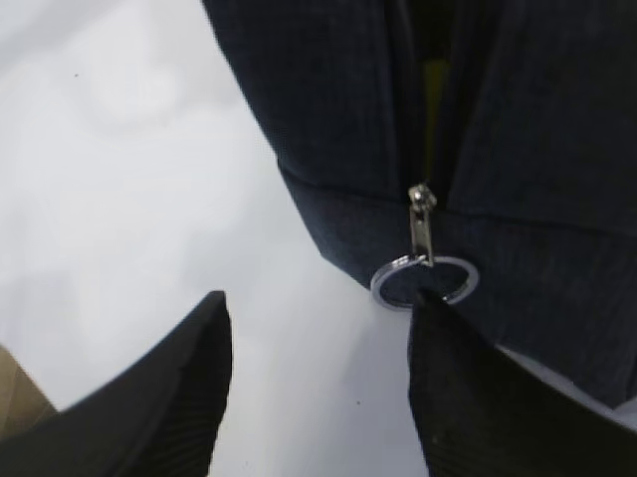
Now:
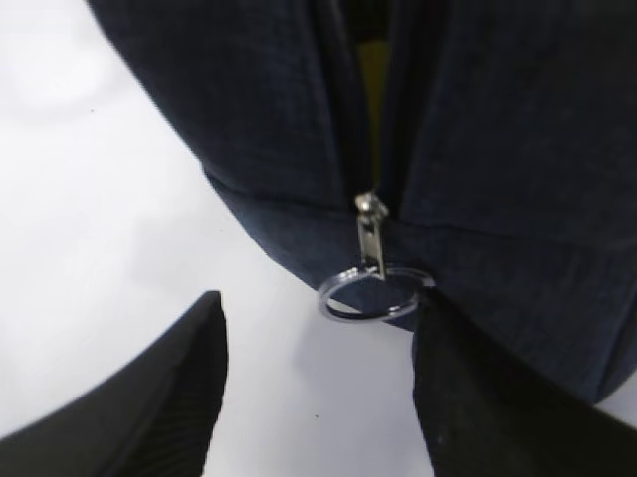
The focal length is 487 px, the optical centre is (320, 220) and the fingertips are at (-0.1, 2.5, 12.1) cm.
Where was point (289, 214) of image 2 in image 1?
[349, 204]
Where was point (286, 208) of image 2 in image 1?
[346, 198]
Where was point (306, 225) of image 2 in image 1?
[363, 215]
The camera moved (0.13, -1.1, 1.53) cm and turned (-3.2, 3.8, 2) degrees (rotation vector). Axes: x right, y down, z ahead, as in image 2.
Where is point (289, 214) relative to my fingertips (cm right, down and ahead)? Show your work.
Match in image 1: (349, 204)
Lens distortion: small
With the camera's turn undone = (349, 204) rotated by (3.2, -3.8, -2) degrees = (316, 176)
Disparity in y = 176 − 214 = -38 px
Pixels from centre = 176 − 220 = -44 px
Depth = (focal length × move down − pixels from centre × move ahead) / disparity = (487 × (-1.1) − (-44) × 1.53) / (-38) = (-535.7 − (-67.32)) / (-38) = -468.38 / (-38) = 12.3 cm
Right of the camera = (x − centre x) × depth / focal length = (289 − 320) × 12.3 / 487 = -0.8 cm
Down from the camera = (y − centre y) × depth / focal length = (214 − 220) × 12.3 / 487 = -0.2 cm
Offset = (right, down, depth) − fingertips = (-0.8, -0.2, 12.3) − (-0.1, 2.5, 12.1) = (-0.7, -2.7, 0.2) cm
Between the fingers? no
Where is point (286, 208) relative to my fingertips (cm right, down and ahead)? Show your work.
Match in image 1: (346, 198)
Lens distortion: small
With the camera's turn undone = (346, 198) rotated by (3.2, -3.8, -2) degrees = (312, 170)
Disparity in y = 170 − 208 = -38 px
Pixels from centre = 170 − 220 = -50 px
Depth = (focal length × move down − pixels from centre × move ahead) / disparity = (487 × (-1.1) − (-50) × 1.53) / (-38) = (-535.7 − (-76.5)) / (-38) = -459.2 / (-38) = 12.1 cm
Right of the camera = (x − centre x) × depth / focal length = (286 − 320) × 12.1 / 487 = -0.8 cm
Down from the camera = (y − centre y) × depth / focal length = (208 − 220) × 12.1 / 487 = -0.3 cm
Offset = (right, down, depth) − fingertips = (-0.8, -0.3, 12.1) − (-0.1, 2.5, 12.1) = (-0.7, -2.8, 0.0) cm
Between the fingers? no
